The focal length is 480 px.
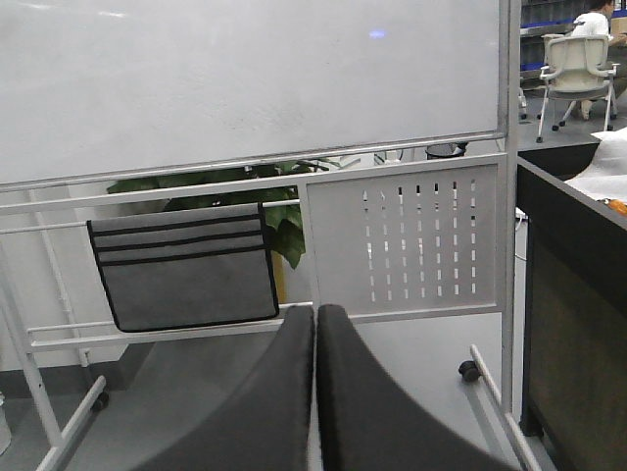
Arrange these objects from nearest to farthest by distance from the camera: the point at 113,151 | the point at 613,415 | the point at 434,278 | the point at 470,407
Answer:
the point at 613,415 < the point at 113,151 < the point at 434,278 < the point at 470,407

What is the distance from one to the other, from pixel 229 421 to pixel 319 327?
0.119 feet

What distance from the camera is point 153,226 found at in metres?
1.092

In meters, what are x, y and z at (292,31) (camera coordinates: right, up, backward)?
(-0.036, 0.378, -0.966)

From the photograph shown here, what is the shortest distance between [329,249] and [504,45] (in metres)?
0.557

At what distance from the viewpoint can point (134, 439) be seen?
1.458m

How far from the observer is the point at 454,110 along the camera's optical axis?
1.008m

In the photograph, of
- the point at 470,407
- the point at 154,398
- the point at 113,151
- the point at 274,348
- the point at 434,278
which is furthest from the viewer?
the point at 154,398

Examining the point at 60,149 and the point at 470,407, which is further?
the point at 470,407

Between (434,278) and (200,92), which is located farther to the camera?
(434,278)

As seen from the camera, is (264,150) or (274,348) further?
(264,150)

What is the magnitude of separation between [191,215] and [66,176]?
0.942 ft

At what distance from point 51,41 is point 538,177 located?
3.291 ft

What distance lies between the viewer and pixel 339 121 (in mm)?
1021

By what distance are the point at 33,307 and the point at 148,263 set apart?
2.308 ft

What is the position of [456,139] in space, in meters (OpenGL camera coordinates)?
(0.306, 0.172, -1.020)

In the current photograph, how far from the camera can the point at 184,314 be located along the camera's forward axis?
1.172 meters

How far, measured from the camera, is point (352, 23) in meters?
0.958

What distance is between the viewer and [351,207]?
108.1cm

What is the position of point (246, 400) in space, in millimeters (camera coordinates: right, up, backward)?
(-10, -28, -76)

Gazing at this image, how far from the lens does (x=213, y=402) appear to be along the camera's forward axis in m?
1.572

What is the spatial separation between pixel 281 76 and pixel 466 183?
45.6cm

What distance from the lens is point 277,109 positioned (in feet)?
3.333
